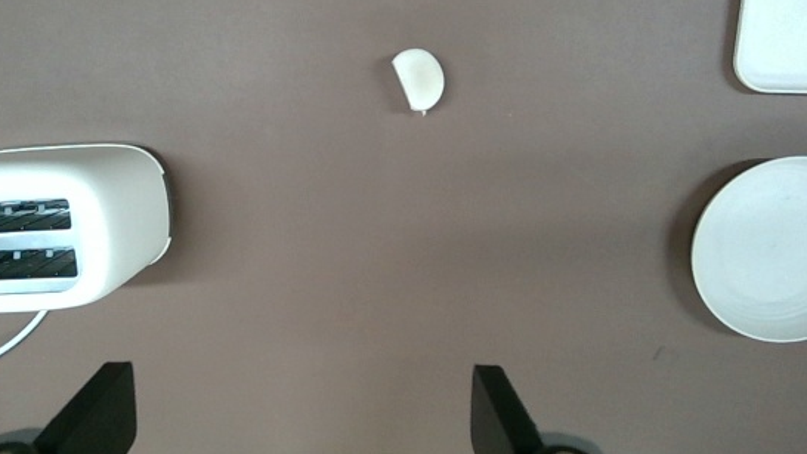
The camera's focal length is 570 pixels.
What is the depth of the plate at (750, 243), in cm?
61.5
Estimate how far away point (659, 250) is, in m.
0.617
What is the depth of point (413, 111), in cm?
60.4
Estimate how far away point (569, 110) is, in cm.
59.8
